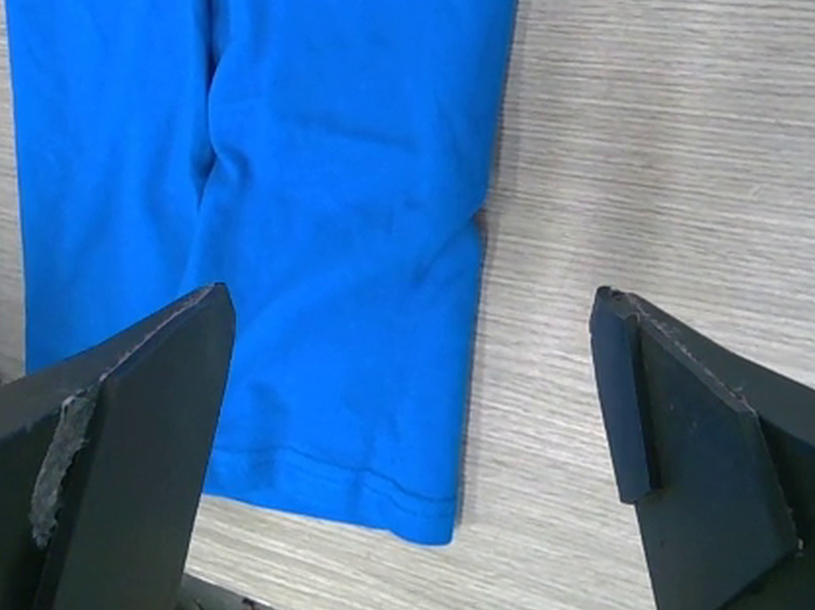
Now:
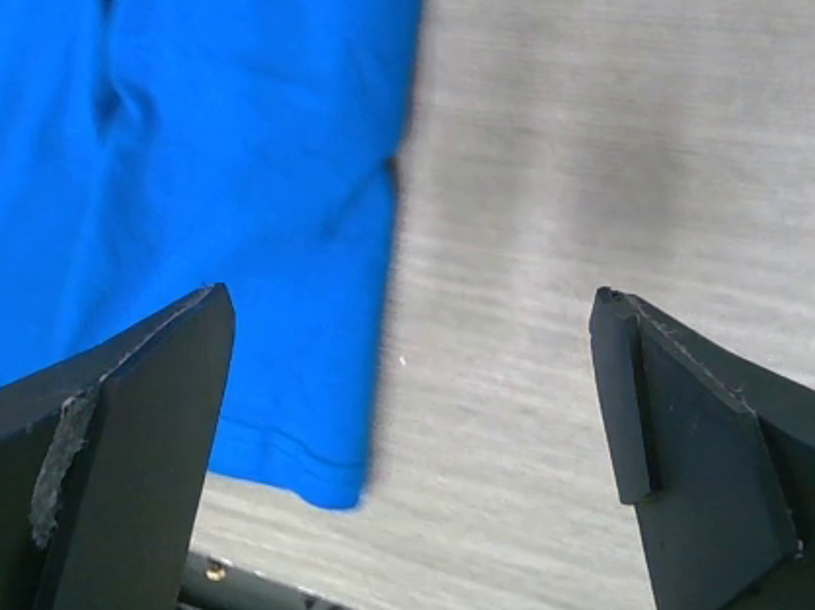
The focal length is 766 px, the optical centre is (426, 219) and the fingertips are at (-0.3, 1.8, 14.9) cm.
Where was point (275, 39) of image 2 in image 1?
[365, 104]
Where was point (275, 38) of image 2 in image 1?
[365, 103]
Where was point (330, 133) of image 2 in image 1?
[413, 193]
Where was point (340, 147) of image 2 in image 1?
[421, 206]
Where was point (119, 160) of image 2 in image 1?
[217, 216]
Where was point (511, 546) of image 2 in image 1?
[538, 594]
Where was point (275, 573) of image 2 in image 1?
out of view
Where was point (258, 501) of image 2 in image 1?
[299, 544]
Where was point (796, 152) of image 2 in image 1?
[806, 236]
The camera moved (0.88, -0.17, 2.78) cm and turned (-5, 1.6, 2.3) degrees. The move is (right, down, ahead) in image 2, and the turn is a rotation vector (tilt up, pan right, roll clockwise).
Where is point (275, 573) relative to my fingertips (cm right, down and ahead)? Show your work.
Match in image 1: out of view, so can't triangulate
Depth ≈ 30.4 cm
Right of the camera ≈ -6.0 cm
Down from the camera ≈ 14.2 cm
From the fingertips = (right, down, depth) − fingertips = (-6.0, 14.2, 30.4) − (-0.3, 1.8, 14.9) = (-5.7, 12.4, 15.5) cm
Would closing now pinch that exact spot? no
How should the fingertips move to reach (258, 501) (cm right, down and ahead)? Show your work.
Match in image 1: (299, 544)
Lens distortion: small
Without the rotation = (299, 544) rotated by (5, -1.6, -2.3) degrees = (293, 474)
Shift in x = 293 − 258 = 35 px
Pixels from centre = 293 − 426 = -133 px
Depth = (focal length × move right − pixels from centre × move ahead) ÷ shift = (766 × 0.88 − (-133) × 2.78) ÷ 35 = (674.08 − (-369.74)) ÷ 35 = 1043.82 ÷ 35 = 29.8 cm
Right of the camera = (x − centre x) × depth ÷ focal length = (258 − 426) × 29.8 ÷ 766 = -6.5 cm
Down from the camera = (y − centre y) × depth ÷ focal length = (501 − 219) × 29.8 ÷ 766 = 11.0 cm
From the fingertips = (right, down, depth) − fingertips = (-6.5, 11.0, 29.8) − (-0.3, 1.8, 14.9) = (-6.2, 9.2, 14.9) cm
Would closing now pinch that exact spot? no
